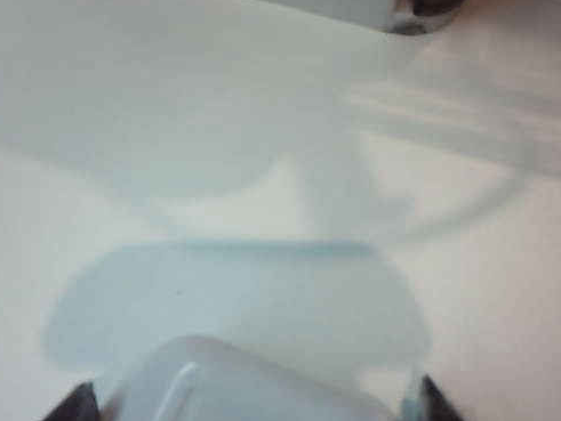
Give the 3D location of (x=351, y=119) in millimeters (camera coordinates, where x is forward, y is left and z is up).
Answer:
(137, -19, 24)

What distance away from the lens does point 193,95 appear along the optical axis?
14.3cm

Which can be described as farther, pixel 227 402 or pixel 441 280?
pixel 441 280

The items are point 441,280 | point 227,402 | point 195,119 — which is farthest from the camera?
point 195,119

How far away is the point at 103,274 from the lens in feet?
0.392

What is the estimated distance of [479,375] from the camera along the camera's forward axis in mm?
105

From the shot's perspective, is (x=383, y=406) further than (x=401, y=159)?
No

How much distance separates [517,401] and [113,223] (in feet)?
0.315

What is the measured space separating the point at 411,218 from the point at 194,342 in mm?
57

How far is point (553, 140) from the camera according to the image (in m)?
0.131

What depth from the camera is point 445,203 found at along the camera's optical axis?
0.124 metres

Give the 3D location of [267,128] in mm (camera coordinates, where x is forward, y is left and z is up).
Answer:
(137, 3, 22)

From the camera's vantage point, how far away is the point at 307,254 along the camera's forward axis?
0.119m

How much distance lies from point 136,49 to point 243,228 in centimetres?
6.8

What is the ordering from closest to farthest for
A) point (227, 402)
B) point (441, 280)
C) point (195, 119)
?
1. point (227, 402)
2. point (441, 280)
3. point (195, 119)

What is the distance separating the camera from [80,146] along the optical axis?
0.137 metres

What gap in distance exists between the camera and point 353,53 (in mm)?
149

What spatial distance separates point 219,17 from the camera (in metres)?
0.157

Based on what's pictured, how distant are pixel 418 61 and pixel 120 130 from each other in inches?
3.33

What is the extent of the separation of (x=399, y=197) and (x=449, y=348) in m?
0.037

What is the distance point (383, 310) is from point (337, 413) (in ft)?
0.094

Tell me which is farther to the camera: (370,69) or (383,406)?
(370,69)

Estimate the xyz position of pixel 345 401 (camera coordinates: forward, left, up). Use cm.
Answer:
(9.4, -1.2, -3.4)
